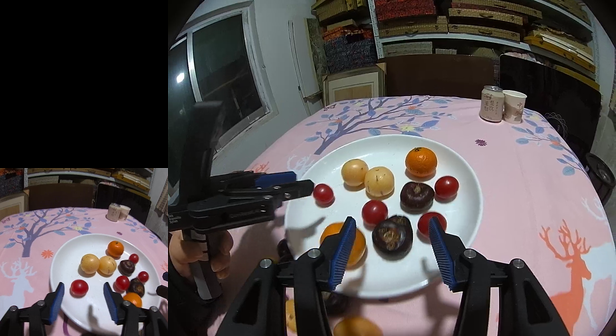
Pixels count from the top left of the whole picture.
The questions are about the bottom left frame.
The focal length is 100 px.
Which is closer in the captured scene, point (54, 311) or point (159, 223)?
point (54, 311)

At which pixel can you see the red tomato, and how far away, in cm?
(79, 288), 15.3 cm

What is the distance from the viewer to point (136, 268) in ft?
0.78

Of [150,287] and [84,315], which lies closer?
[84,315]

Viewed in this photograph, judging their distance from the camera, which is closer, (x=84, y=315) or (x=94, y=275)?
(x=84, y=315)

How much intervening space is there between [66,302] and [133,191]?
64.62 inches

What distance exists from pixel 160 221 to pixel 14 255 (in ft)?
6.07

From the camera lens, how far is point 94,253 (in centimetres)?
26.0

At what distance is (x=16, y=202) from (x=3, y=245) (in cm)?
105.6

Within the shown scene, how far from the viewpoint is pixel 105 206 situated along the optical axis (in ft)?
3.90

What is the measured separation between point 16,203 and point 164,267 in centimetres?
146.6

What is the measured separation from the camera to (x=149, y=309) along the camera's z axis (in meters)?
0.06

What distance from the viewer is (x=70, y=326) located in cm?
12.7

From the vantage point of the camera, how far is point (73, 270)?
205mm

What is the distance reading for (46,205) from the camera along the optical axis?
3.526 feet

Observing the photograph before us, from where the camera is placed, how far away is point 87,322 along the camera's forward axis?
116mm

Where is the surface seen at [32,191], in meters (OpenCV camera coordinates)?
(-0.630, -0.766, 0.914)

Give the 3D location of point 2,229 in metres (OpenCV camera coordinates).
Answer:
(-0.359, -0.110, 0.312)

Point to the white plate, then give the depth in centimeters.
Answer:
(68, 267), 20.7 centimeters
